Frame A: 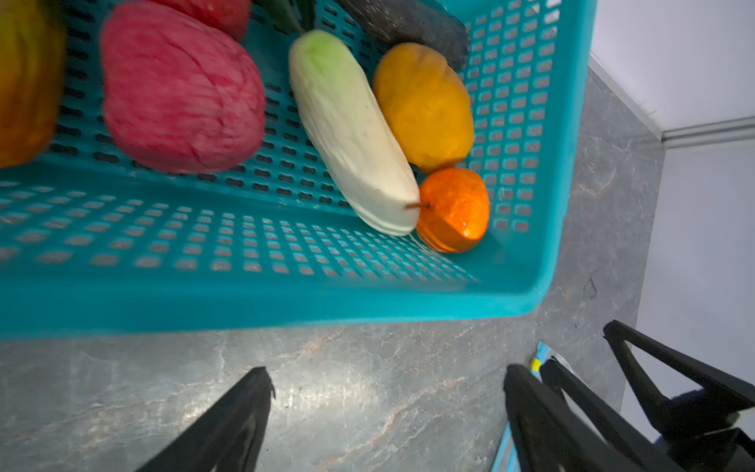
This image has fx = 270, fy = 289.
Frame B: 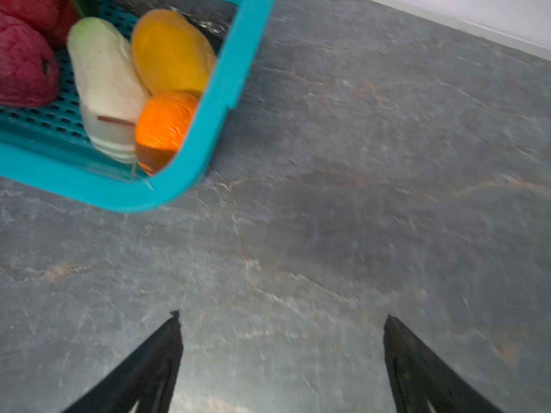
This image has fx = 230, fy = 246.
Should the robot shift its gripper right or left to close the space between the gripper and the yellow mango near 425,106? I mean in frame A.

right

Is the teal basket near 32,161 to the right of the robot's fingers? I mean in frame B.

no

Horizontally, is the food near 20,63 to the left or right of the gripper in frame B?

left

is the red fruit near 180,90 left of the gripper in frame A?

yes

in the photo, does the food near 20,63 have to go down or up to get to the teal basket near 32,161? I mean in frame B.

down

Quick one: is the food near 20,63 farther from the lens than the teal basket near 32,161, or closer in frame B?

farther

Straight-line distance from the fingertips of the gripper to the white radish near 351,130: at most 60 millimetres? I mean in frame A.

no

